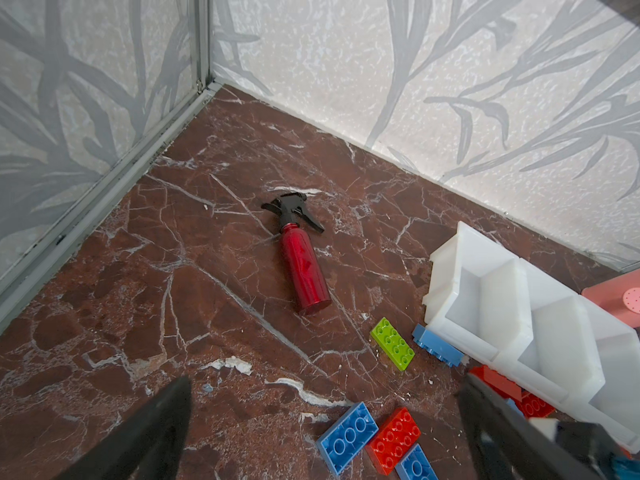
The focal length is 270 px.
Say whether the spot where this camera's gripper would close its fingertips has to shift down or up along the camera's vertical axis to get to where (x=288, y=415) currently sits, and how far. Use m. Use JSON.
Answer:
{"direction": "down", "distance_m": 0.136}

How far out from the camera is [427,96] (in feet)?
1.776

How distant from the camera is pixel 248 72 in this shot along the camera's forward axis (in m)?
0.579

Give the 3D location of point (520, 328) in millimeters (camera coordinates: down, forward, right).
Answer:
(117, 378, 284)

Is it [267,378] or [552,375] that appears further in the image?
[552,375]

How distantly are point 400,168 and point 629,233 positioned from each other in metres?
0.617

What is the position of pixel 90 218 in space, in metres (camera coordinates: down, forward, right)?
(-0.026, 0.346, -0.291)

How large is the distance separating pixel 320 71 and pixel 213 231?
0.382 metres

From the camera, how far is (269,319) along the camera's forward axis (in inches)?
13.90

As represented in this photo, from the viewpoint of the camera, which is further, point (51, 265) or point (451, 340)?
point (451, 340)

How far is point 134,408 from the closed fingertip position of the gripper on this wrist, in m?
0.274

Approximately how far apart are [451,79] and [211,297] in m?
0.555

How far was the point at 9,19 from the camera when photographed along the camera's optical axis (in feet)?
0.832

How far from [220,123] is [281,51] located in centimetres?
18.8

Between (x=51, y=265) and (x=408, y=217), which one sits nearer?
(x=51, y=265)

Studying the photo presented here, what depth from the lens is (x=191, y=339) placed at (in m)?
0.314

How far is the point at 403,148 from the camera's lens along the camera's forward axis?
0.631m

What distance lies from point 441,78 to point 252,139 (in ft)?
1.246

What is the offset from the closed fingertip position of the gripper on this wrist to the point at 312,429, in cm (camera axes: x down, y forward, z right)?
(15.1, 21.5, -0.9)

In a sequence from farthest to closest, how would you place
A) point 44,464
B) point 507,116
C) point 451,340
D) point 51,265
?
point 507,116 > point 451,340 > point 51,265 > point 44,464

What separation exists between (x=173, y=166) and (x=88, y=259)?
0.170 m

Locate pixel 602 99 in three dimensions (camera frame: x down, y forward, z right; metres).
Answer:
(-0.239, 0.481, 0.516)

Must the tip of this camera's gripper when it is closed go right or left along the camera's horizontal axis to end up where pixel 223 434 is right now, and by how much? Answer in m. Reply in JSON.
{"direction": "left", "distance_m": 0.100}

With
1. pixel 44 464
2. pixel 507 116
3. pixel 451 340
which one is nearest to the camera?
pixel 44 464

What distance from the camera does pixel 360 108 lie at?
23.03 inches

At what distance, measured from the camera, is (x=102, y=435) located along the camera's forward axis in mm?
253

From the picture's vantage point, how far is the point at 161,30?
1.449ft
